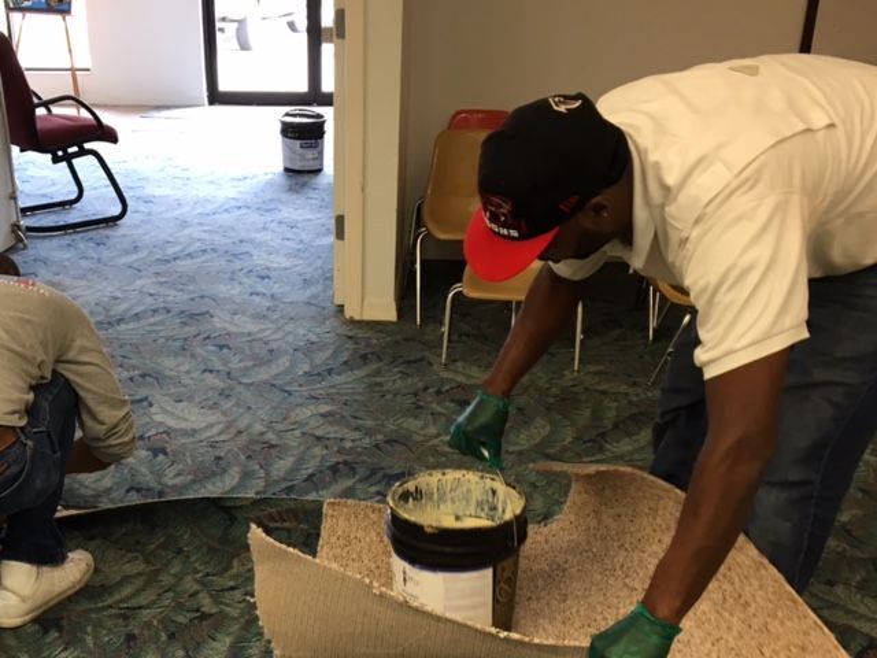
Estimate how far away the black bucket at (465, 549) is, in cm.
132.6
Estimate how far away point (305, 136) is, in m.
5.49
